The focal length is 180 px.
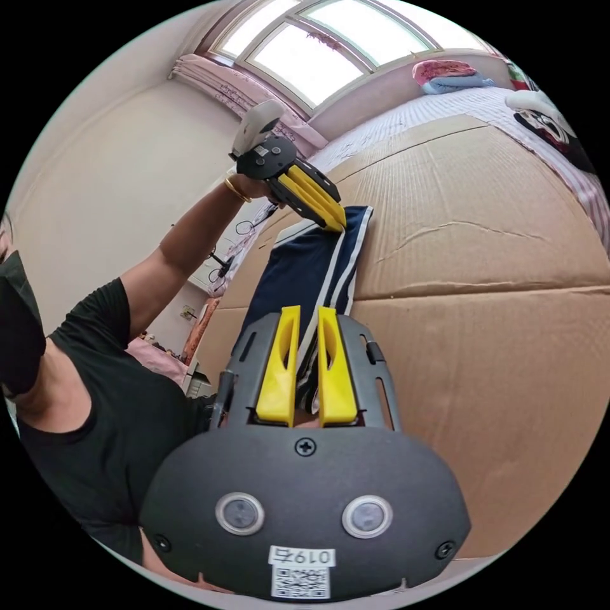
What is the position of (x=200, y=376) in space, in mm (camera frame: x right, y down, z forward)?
(-946, 607, 1373)

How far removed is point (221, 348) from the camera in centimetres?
71.6

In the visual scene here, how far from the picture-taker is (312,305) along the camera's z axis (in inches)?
13.29

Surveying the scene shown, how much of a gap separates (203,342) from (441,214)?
49.52 inches

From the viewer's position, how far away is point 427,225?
0.26m

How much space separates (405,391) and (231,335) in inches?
26.01

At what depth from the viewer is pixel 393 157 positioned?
487mm

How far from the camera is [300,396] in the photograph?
0.816 feet

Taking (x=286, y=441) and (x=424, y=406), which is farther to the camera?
(x=424, y=406)

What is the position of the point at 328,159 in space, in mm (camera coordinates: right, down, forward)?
(233, -1531, 1439)

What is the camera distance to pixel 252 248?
1.26 metres

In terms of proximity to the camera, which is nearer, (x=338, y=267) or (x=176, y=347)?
(x=338, y=267)

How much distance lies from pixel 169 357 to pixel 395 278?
1.71m

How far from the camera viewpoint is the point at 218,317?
995mm

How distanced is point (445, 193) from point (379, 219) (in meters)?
0.17

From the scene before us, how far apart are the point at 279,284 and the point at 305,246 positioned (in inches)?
5.03

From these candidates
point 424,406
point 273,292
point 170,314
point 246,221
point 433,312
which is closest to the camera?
point 424,406

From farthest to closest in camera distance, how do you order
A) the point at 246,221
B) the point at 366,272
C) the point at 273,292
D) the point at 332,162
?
the point at 246,221 → the point at 332,162 → the point at 273,292 → the point at 366,272

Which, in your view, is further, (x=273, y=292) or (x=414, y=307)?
(x=273, y=292)

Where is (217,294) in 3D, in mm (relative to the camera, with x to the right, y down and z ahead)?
(-806, -133, 1517)

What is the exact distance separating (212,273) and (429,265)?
1859 mm

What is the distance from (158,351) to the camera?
1209 mm

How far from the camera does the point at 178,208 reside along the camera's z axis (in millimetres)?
1707
